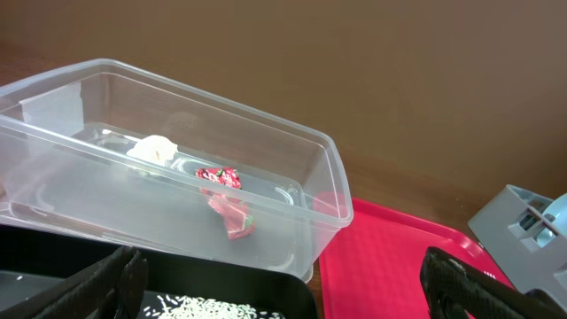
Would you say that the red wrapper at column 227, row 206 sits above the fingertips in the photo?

Yes.

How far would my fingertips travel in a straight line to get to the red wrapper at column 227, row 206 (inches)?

Approximately 5.9 in.

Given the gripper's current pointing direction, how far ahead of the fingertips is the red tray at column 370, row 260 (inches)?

Roughly 8.1 in ahead of the tips.

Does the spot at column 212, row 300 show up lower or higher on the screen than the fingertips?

In the image, the spot at column 212, row 300 appears lower than the fingertips.

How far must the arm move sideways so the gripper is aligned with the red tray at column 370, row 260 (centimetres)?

It's 11.2 cm right.

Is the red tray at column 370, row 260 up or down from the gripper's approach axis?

The gripper should go down.

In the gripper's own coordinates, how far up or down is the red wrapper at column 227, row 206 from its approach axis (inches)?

It's 2.7 in down in the gripper's frame.

